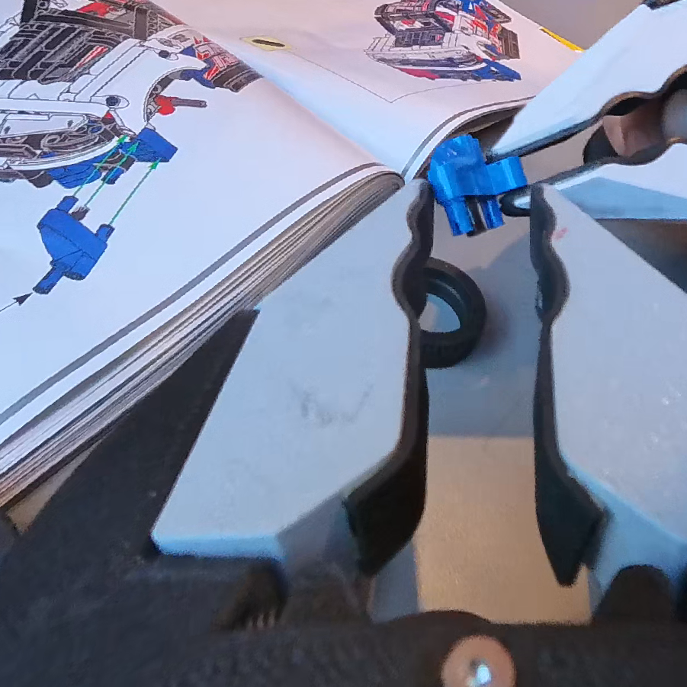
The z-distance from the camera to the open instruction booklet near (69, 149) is 206 millimeters.
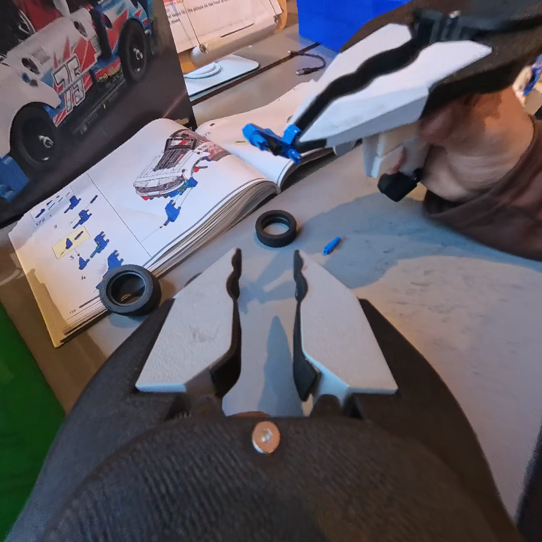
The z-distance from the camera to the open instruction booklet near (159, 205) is 250 millimeters.
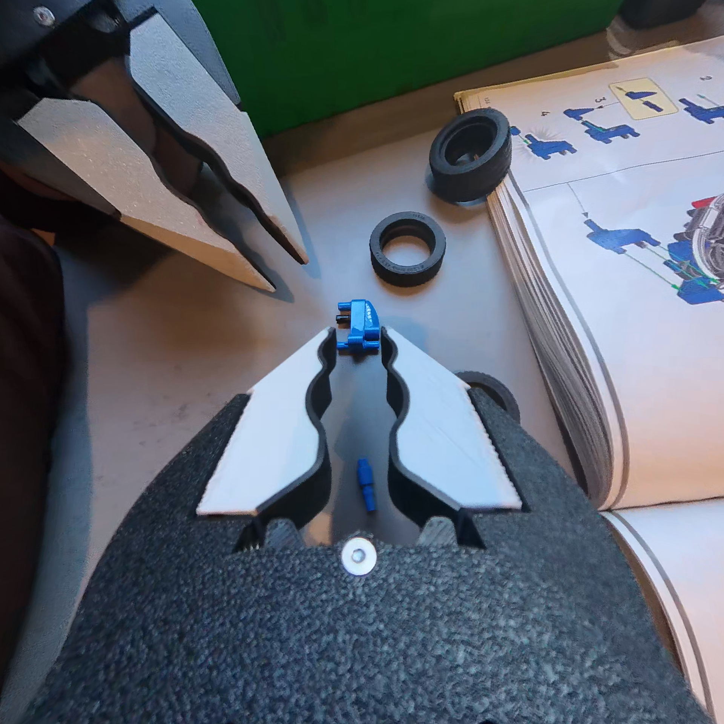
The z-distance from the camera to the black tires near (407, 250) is 185 millimeters.
